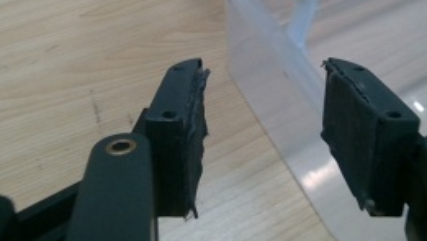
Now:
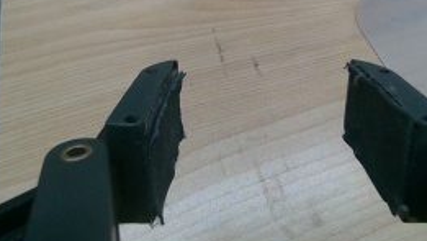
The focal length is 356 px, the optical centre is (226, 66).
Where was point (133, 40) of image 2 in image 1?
[10, 110]
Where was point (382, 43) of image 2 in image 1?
[245, 88]
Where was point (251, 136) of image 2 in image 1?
hidden
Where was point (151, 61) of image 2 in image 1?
[27, 130]
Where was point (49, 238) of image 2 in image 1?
on the gripper
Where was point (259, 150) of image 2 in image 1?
hidden
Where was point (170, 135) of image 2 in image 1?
on the gripper
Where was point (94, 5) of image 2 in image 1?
out of view
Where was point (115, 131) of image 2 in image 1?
on the gripper
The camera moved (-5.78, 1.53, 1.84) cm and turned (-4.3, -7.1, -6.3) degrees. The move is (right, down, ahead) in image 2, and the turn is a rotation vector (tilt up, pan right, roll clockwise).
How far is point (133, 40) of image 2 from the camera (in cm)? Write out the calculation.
Match in image 1: (10, 110)
Lens distortion: small
Corrected for the turn = (10, 110) rotated by (4.3, 7.1, 6.3) degrees = (65, 61)
Disparity in x = 65 − 133 = -68 px
Pixels from centre = 65 − 226 = -161 px
Depth = (focal length × move right − pixels from centre × move ahead) / disparity = (356 × (-5.78) − (-161) × 1.84) / (-68) = (-2057.68 − (-296.24)) / (-68) = -1761.44 / (-68) = 25.9 cm
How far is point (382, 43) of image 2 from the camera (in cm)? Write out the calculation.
Match in image 1: (245, 88)
Lens distortion: small
Corrected for the turn = (245, 88) rotated by (4.3, 7.1, 6.3) degrees = (289, 66)
Disparity in x = 289 − 382 = -93 px
Pixels from centre = 289 − 226 = 63 px
Depth = (focal length × move right − pixels from centre × move ahead) / disparity = (356 × (-5.78) − 63 × 1.84) / (-93) = (-2057.68 − 115.92) / (-93) = -2173.6 / (-93) = 23.4 cm
